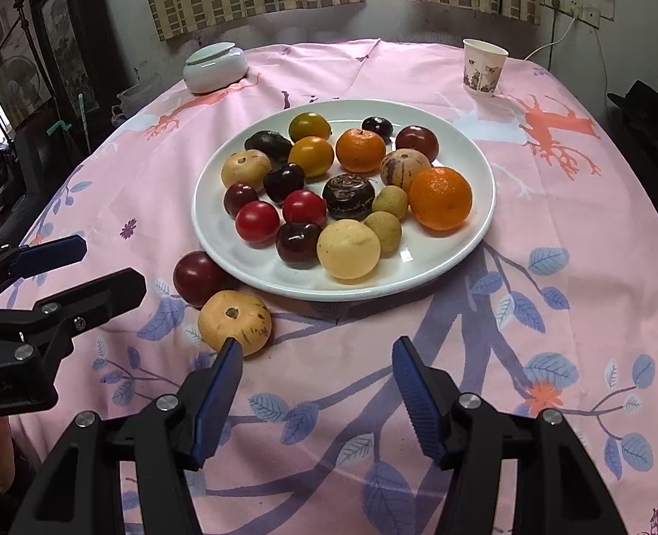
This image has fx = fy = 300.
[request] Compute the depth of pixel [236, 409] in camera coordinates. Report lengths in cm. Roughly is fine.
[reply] 16
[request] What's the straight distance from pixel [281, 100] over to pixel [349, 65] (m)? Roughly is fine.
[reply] 0.19
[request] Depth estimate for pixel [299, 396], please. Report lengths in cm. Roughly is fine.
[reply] 17
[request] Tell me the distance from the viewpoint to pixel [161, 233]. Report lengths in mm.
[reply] 264
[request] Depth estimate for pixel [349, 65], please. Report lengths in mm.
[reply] 473
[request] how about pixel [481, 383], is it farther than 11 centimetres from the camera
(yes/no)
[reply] Yes
